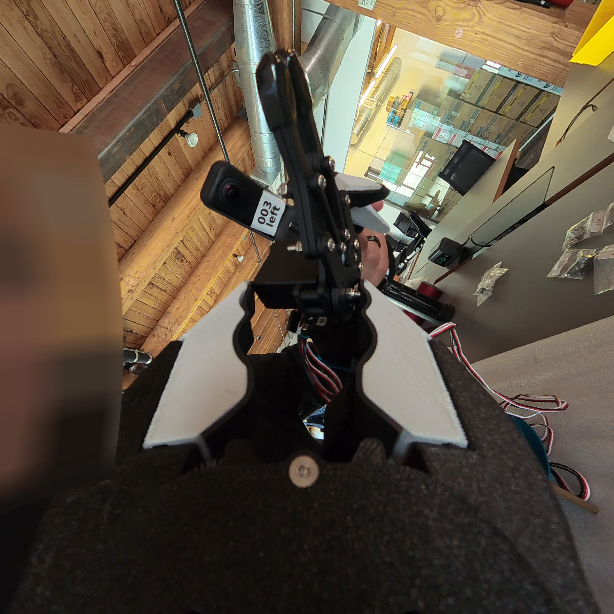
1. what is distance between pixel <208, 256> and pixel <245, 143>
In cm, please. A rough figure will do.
163
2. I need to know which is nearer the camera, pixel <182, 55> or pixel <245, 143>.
pixel <182, 55>
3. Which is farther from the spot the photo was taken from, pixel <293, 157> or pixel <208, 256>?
pixel <208, 256>
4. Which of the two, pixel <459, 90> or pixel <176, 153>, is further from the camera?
pixel <459, 90>
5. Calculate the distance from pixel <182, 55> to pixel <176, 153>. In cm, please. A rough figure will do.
84
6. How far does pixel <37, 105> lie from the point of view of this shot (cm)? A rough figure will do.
153
